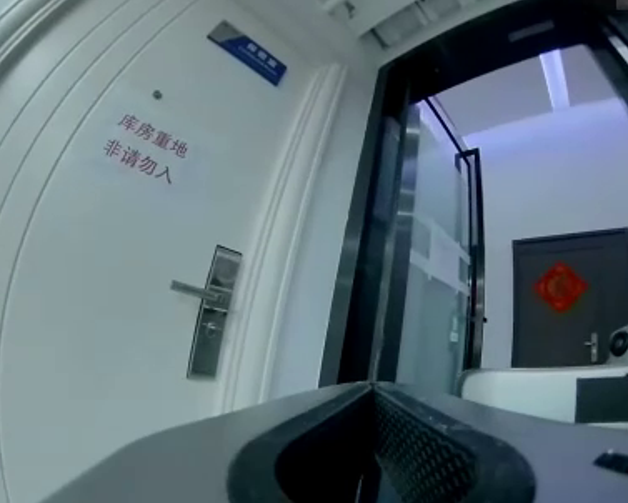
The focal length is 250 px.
### depth check: pixel 227,335 beyond pixel 367,315? Format: JSON
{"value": false}

### What's the front-to-back distance from pixel 443,57 to pixel 538,190, relative to the camera, in centimetres? Format: JSON
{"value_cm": 170.0}

### Tell me the distance from the camera to pixel 400,244. Give it in centimetres. Format: JSON
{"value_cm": 79.4}

